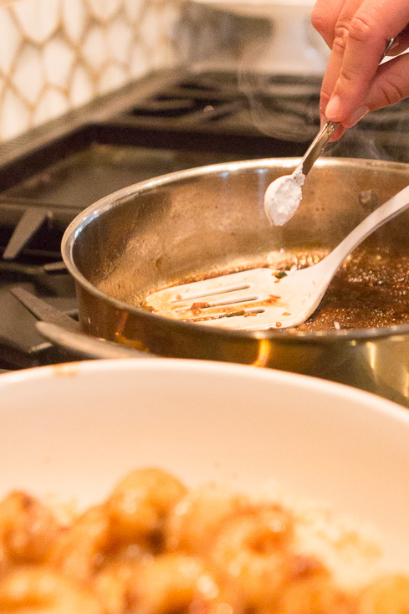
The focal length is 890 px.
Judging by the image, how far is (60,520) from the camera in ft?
1.38

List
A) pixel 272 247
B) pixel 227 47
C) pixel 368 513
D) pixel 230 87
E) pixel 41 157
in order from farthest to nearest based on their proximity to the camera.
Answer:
pixel 227 47
pixel 230 87
pixel 41 157
pixel 272 247
pixel 368 513

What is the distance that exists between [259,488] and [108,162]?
831 millimetres

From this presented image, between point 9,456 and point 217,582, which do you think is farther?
point 9,456

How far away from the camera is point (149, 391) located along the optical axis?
44 centimetres

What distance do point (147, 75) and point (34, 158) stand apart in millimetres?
528

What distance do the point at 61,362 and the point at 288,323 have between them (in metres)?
0.17

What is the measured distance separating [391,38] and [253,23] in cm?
130

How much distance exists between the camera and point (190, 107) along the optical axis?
1.37m

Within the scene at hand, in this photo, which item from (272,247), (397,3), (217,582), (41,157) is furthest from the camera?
(41,157)

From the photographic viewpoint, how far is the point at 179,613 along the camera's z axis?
0.33 meters

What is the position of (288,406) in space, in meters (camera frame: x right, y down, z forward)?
(0.04, 0.05, 0.42)

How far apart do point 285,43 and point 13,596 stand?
4.68ft

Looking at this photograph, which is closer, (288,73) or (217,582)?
(217,582)

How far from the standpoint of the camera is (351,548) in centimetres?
40

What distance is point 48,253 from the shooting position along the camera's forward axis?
0.86 metres

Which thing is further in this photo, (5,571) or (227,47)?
(227,47)

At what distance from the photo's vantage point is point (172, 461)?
1.45 feet

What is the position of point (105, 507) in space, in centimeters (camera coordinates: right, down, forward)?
(-4, 9, 38)

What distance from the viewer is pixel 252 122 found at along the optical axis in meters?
1.24

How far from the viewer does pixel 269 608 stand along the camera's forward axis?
0.34 m

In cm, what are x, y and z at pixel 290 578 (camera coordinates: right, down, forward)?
(3, 11, 35)

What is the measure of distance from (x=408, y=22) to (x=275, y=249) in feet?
0.74
